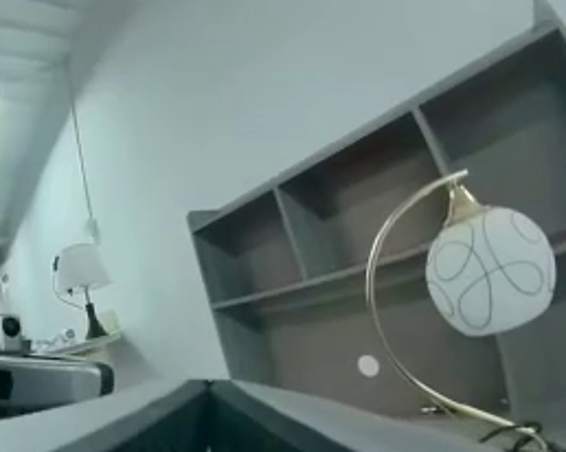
- Determine whether the lamp at (x=472, y=308) is located at a distance greater than 0.6 meters from the camera.
= No.
- Depth-wise, which is further back, point (x=310, y=257) or point (x=191, y=14)?
= point (x=191, y=14)
- How far back from point (x=310, y=159) is point (x=185, y=242) along the optical axis? Report lengths in m. Number only.
= 0.461
- From this vantage point, how far off is point (x=358, y=200)? Report lengths in m. Number only.
= 0.736
- Order point (x=477, y=9) and point (x=200, y=374) by distance to the camera: which is closest?
= point (x=477, y=9)
- What's the length of the vector from point (x=358, y=200) to the lamp at (x=472, y=308)? Report lengths in m. Number only.
= 0.453
